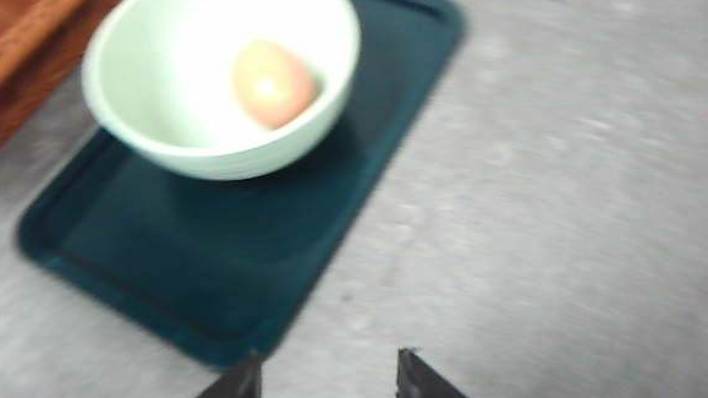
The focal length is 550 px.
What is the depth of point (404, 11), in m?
0.35
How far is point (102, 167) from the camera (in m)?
0.32
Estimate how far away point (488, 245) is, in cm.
27.9
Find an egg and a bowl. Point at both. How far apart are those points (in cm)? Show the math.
Egg: at (274, 83), depth ~ 28.4 cm
Bowl: at (163, 50), depth ~ 31.3 cm
Offset in the image plane ~ 7.0 cm
Depth offset = 31.3 - 28.4 = 2.9 cm
Straight-line distance = sqrt(offset in the image plane**2 + depth offset**2) = sqrt(7.0**2 + 2.9**2) = 7.6 cm
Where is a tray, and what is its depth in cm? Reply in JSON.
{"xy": [209, 262], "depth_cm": 28.5}
